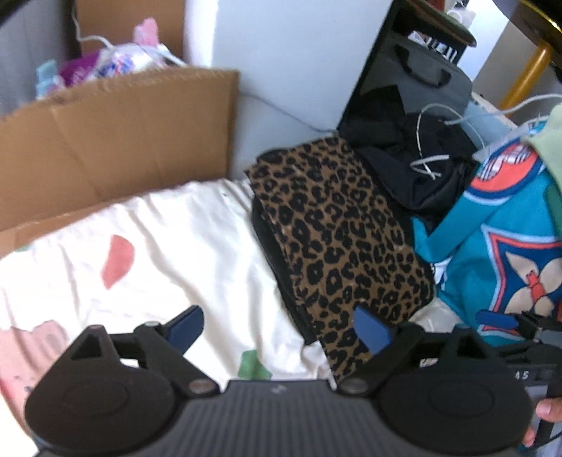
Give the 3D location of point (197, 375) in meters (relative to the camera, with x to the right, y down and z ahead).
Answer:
(-0.023, 0.036, 0.065)

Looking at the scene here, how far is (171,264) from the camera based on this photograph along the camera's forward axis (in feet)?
1.09

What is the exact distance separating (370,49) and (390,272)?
1.124ft

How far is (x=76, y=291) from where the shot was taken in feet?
0.94

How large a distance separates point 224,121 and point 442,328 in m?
0.47

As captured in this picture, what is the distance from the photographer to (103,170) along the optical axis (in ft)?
1.11

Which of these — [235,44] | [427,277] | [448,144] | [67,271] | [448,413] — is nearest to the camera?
[448,413]

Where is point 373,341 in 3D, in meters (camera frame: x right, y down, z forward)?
(0.044, 0.043, 0.112)

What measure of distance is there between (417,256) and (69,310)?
1.735 ft

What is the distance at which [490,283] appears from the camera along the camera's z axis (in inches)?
11.91

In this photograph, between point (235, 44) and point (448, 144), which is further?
point (448, 144)

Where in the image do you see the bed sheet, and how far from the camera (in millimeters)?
(168, 246), 344 millimeters

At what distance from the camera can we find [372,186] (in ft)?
1.29

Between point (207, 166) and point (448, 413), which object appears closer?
point (448, 413)

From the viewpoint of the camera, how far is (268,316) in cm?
32.7

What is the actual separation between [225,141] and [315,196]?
0.524ft

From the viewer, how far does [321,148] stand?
0.40 metres

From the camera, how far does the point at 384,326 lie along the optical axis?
10.2cm
